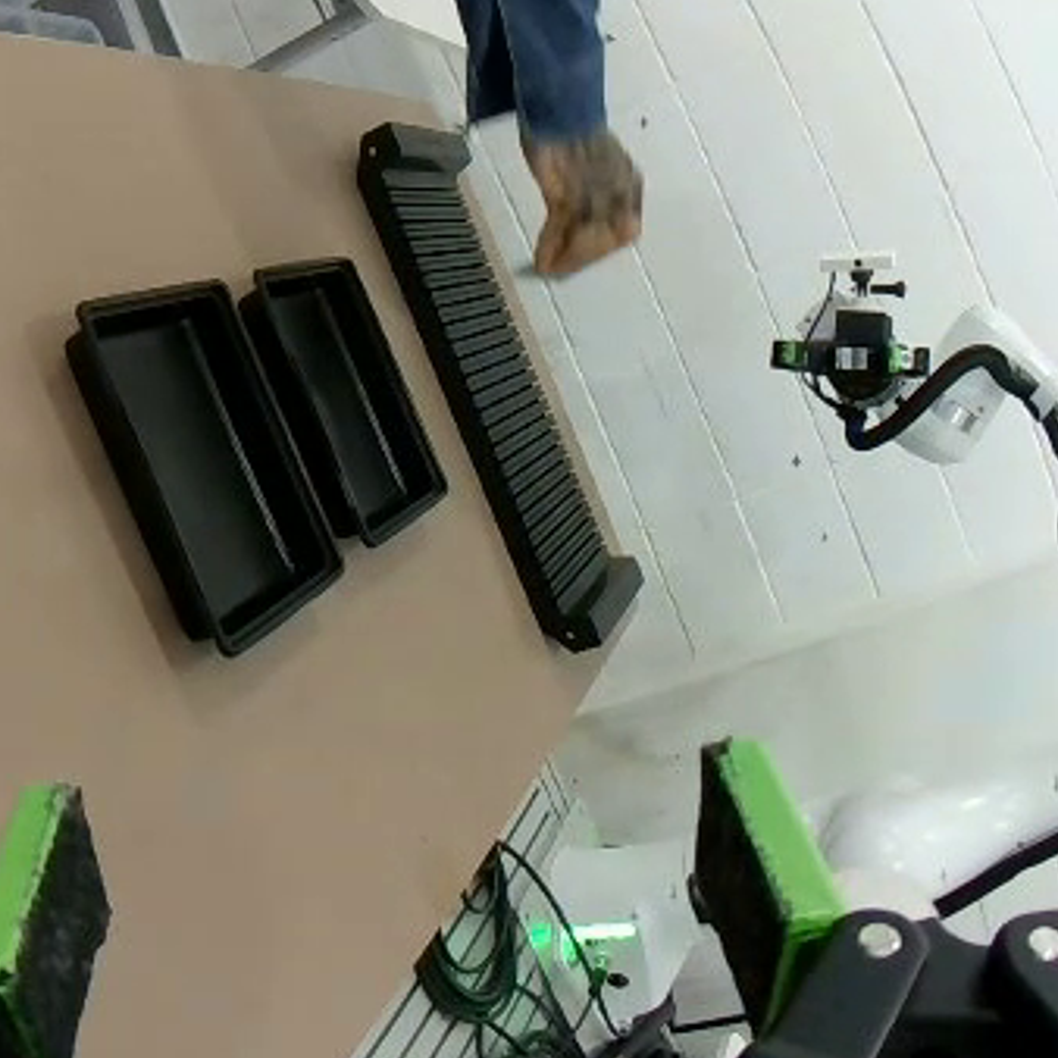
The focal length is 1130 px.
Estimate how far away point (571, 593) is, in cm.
97.9
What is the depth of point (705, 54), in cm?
203.2
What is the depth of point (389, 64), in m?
2.227
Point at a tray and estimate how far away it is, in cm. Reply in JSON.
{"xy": [164, 367], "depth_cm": 62.1}
